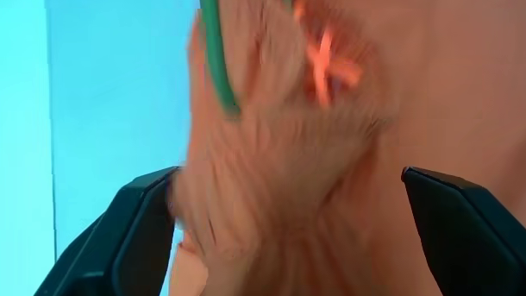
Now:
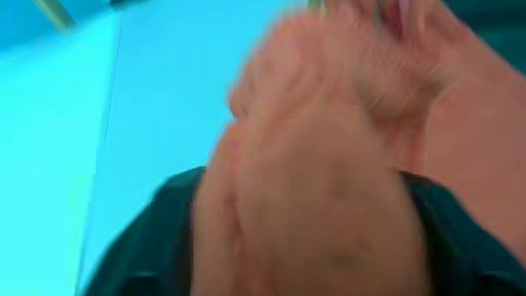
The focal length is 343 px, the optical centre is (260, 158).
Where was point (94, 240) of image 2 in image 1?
[66, 160]
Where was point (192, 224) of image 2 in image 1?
moved
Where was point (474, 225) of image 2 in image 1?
on the gripper
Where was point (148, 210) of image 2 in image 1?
on the gripper
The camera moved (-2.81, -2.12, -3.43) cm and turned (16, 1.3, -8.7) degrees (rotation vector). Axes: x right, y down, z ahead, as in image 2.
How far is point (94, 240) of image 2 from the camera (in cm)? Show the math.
Same point in image 1: (66, 160)
Lens distortion: small
Without the rotation = (66, 160) rotated by (-16, -1.3, 8.7) degrees = (44, 227)
Shift in x = 44 - 94 = -50 px
Pixels from centre = 44 - 260 = -216 px
Depth = (focal length × move right - pixels from centre × move ahead) / shift = (343 × (-2.81) - (-216) × (-3.43)) / (-50) = (-963.83 - 740.88) / (-50) = -1704.71 / (-50) = 34.1 cm
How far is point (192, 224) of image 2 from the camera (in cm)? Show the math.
Same point in image 1: it moved, so can't triangulate
Depth ≈ 7.3 cm
